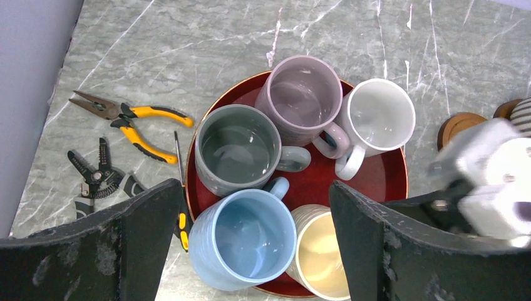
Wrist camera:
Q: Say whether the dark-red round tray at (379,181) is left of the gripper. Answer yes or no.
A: No.
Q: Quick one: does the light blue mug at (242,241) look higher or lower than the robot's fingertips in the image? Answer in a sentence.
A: In the image, the light blue mug at (242,241) appears lower than the robot's fingertips.
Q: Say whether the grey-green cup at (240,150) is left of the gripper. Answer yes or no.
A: Yes.
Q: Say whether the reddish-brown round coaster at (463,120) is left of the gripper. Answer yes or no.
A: No.
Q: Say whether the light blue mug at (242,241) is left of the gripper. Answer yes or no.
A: Yes.
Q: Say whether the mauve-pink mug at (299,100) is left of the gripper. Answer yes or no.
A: No.
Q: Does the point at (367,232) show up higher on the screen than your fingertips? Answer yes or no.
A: No.
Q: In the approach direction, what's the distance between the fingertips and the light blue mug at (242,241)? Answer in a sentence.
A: Ignoring sideways offset, the light blue mug at (242,241) is ahead of the fingertips along the tool axis by 4.6 cm.
